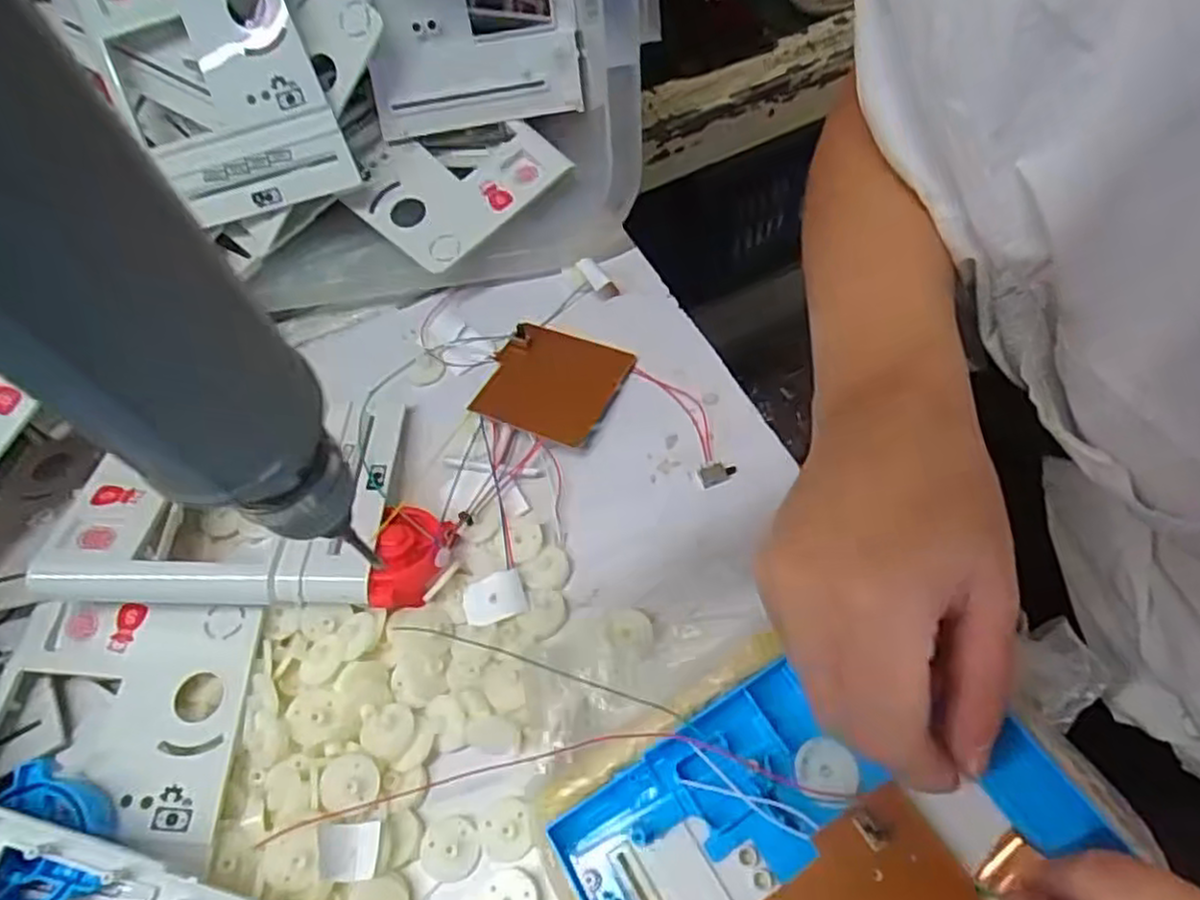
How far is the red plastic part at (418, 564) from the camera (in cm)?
34.8
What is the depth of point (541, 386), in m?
0.403
